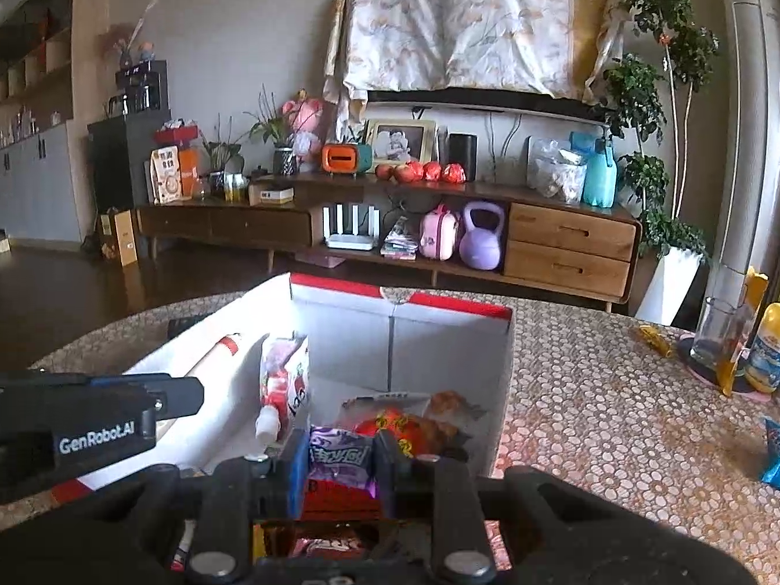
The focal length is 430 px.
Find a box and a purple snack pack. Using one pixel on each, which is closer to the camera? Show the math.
Box: at (372, 345), depth ≈ 38.9 cm
Purple snack pack: at (339, 455), depth ≈ 12.8 cm
Depths: 12.8 < 38.9
Closer to the camera: purple snack pack
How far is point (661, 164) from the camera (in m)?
1.238
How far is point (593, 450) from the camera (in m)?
0.325
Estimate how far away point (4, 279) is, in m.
2.362
